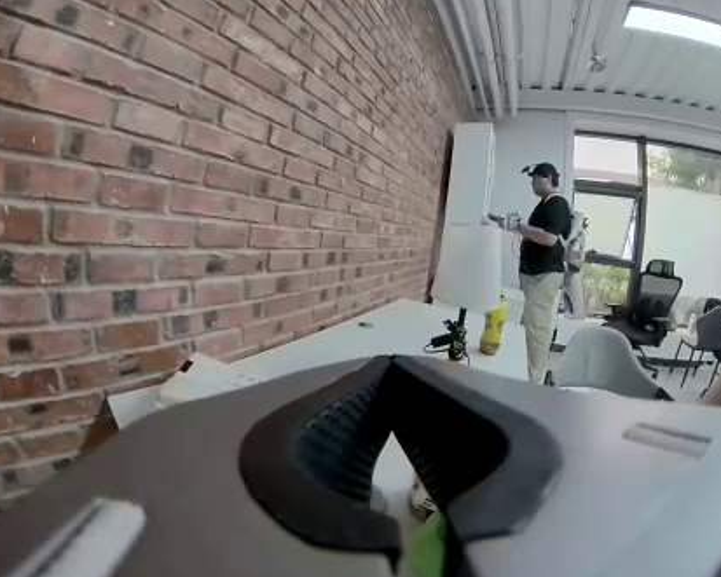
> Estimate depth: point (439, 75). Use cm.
128.0
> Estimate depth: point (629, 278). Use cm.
238.9
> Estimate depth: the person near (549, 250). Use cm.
129.4
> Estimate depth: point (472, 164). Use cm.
156.9
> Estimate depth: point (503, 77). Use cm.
181.7
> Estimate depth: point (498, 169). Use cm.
258.2
